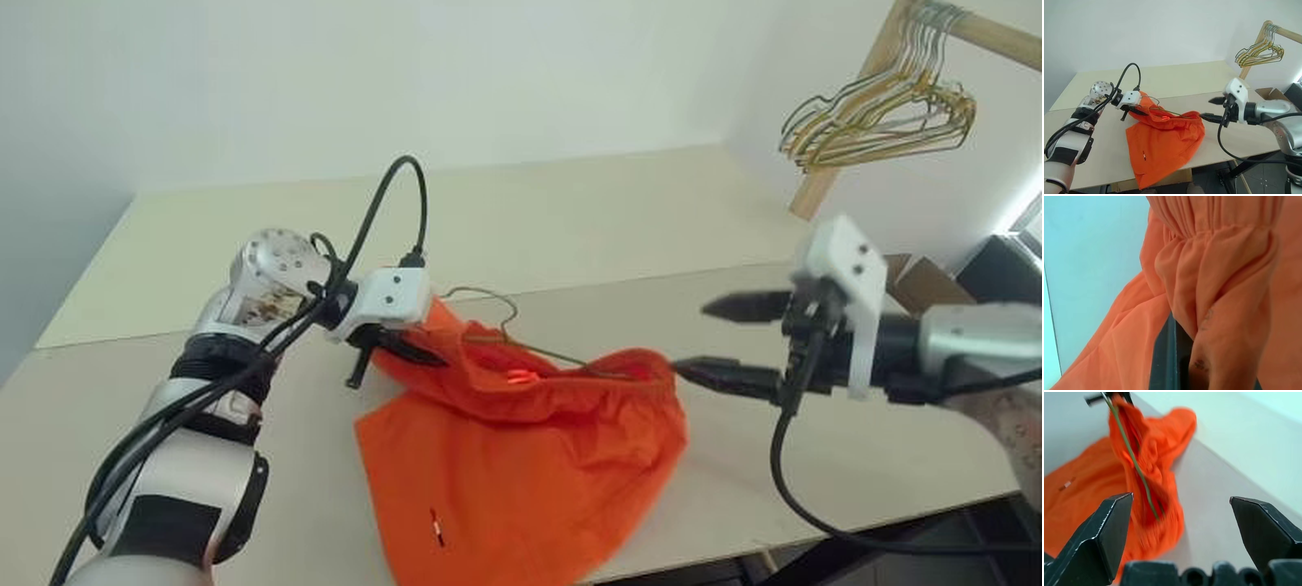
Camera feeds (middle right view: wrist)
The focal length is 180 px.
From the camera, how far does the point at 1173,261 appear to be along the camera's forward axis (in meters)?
0.072

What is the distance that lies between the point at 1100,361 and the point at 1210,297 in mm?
101

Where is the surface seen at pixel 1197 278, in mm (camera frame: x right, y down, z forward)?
(9, -5, 64)

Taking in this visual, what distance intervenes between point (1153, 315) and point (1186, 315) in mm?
40

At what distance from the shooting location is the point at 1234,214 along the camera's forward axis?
6.1 centimetres

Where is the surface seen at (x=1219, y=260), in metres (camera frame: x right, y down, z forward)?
(0.016, -0.011, 0.061)

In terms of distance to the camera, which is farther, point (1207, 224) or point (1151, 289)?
point (1151, 289)

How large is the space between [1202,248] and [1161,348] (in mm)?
40

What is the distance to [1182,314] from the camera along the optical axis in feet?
0.219

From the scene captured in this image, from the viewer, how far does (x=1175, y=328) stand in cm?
6.7

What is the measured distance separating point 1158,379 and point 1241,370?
30 mm

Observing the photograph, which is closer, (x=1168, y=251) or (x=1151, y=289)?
(x=1168, y=251)

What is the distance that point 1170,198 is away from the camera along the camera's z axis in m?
0.069

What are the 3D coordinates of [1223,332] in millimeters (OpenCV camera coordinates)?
(17, 14, 61)

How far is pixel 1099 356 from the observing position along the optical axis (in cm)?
12.6

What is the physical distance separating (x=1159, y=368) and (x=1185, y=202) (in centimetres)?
6.1

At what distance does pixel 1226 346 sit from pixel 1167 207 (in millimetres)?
58

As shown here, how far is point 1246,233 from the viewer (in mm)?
60

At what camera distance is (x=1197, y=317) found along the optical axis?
0.065 m

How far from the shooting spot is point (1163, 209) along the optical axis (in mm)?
73
